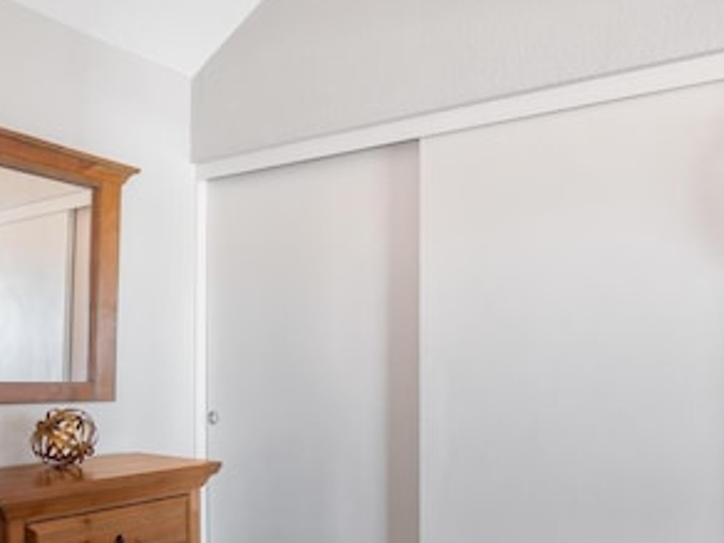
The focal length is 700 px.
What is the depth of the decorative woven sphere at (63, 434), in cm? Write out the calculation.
Edges: (30, 439), (96, 439)
Real size ≈ 21.5 cm
Size in pixels = 96 - 30 = 66 px
Distance = focal length × real size / size in pixels = 700 × 21.5 / 66 = 228.0 cm
